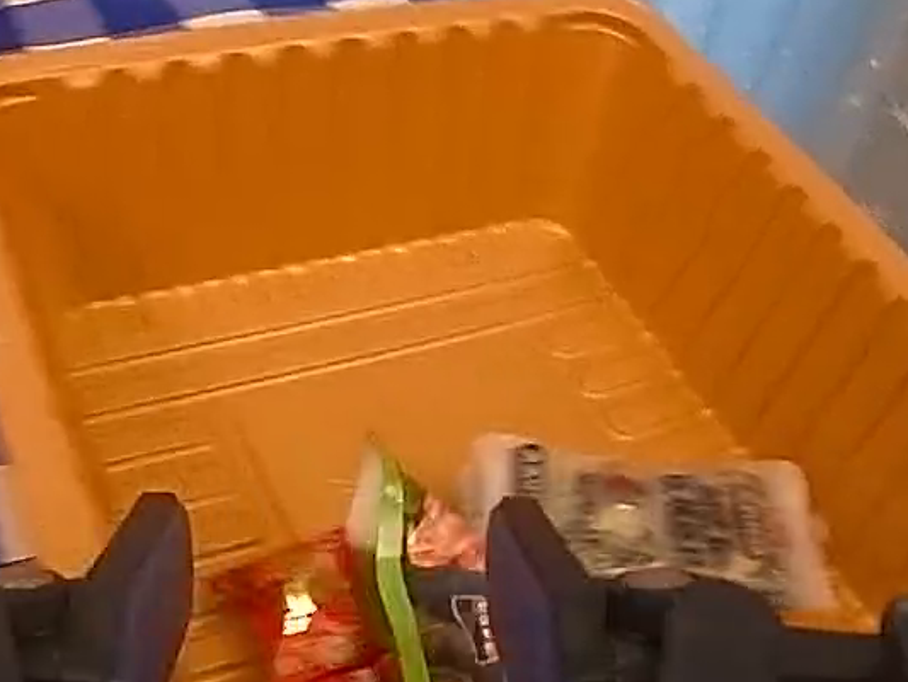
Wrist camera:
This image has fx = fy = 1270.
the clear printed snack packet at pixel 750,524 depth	27.7 cm
